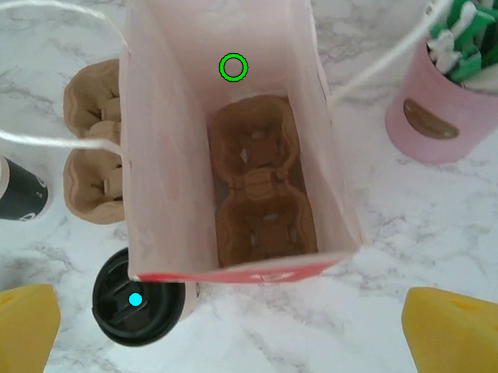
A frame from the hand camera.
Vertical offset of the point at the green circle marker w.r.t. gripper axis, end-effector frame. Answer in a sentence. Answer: In the gripper frame, the vertical correction needed to align with the point at the green circle marker is 0.015 meters up.
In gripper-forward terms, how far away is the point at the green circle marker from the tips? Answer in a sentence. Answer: Along the gripper's pointing direction, the point at the green circle marker lies ahead of the fingertips by 0.307 meters.
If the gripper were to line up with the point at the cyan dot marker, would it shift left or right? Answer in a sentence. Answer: Horizontally, the point at the cyan dot marker is offset from the gripper to the left.
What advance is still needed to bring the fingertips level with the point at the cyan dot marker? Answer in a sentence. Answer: Moving straight along its axis, the tool tip reaches the level of the point at the cyan dot marker after 0.161 meters.
